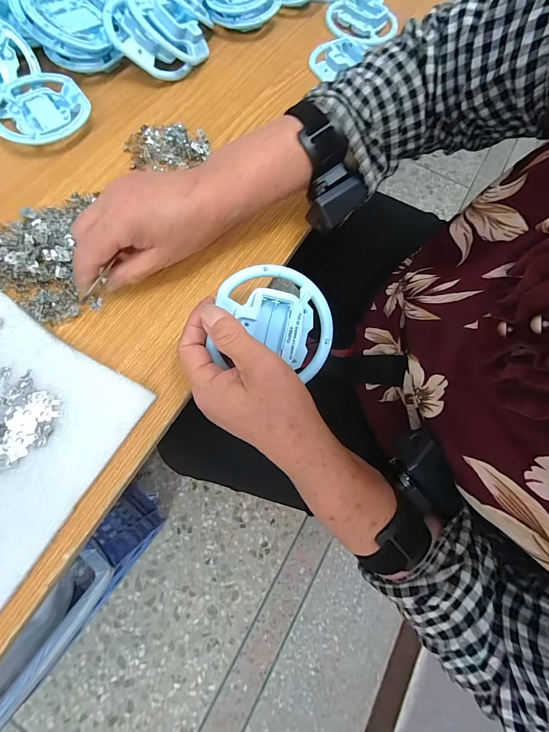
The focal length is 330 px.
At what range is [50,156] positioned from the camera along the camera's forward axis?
34.0 cm

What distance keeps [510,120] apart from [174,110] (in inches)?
14.11

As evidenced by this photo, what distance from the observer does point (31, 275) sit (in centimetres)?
29.3

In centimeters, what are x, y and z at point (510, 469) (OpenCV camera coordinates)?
(14.8, 6.1, 22.4)

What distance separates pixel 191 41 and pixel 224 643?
1270mm

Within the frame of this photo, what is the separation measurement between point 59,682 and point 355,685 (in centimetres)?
76.2

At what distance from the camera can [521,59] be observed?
0.631 ft

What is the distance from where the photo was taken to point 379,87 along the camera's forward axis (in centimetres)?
23.6

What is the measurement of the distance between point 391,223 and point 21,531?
1.989ft

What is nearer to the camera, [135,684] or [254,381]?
[254,381]

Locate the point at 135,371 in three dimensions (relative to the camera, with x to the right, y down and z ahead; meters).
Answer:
(-0.123, 0.001, 0.290)

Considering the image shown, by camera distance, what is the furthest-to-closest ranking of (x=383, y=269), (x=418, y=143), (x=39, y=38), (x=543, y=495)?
(x=383, y=269)
(x=39, y=38)
(x=418, y=143)
(x=543, y=495)

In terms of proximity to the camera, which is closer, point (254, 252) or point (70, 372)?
point (70, 372)

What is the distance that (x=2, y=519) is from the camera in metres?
0.253

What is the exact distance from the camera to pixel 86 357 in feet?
0.929

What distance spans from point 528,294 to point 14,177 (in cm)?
48.9

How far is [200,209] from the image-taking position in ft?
0.793

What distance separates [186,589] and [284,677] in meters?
0.341

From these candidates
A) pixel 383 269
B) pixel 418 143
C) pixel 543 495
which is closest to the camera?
pixel 543 495

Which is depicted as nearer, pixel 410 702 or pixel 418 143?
pixel 418 143

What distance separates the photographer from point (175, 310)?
305mm

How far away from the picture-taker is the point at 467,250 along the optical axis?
0.277m

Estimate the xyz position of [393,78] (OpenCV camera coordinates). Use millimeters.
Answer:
(95, -234, 239)
